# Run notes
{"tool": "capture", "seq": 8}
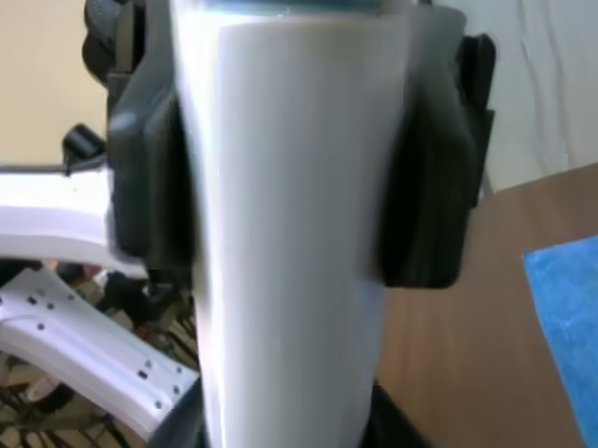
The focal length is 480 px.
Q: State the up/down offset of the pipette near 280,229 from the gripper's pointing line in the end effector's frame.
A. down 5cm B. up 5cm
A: B
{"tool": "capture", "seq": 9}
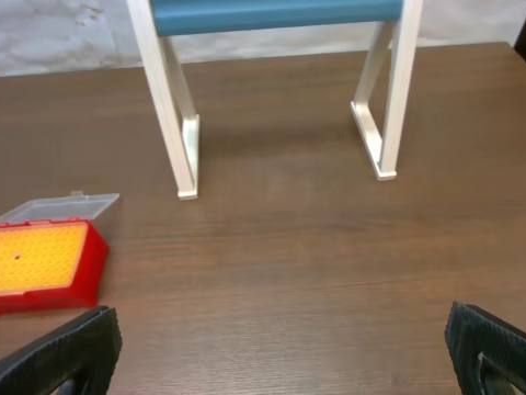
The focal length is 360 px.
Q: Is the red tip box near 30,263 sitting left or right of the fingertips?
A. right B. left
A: B
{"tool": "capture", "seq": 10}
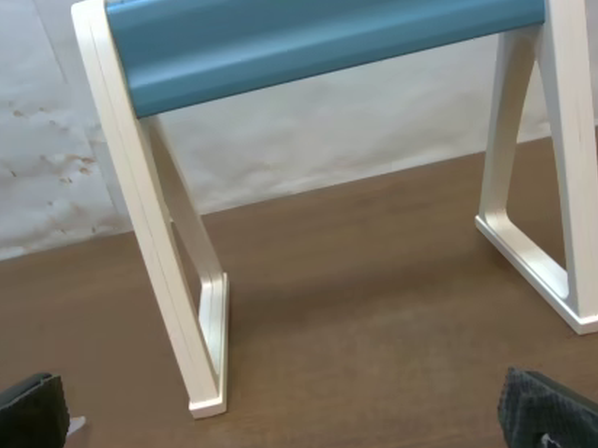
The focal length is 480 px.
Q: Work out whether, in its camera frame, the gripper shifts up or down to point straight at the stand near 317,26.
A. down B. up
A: B
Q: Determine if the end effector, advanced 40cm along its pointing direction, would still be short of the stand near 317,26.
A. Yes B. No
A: B
